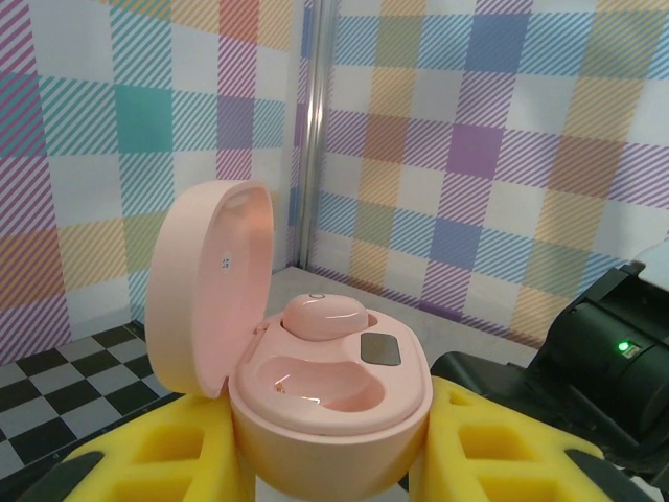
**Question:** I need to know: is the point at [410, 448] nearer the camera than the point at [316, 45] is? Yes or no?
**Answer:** Yes.

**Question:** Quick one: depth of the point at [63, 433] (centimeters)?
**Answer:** 36.3cm.

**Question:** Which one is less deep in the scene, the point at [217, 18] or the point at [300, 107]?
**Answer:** The point at [217, 18].

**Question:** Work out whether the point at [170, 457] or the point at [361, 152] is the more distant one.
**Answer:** The point at [361, 152].

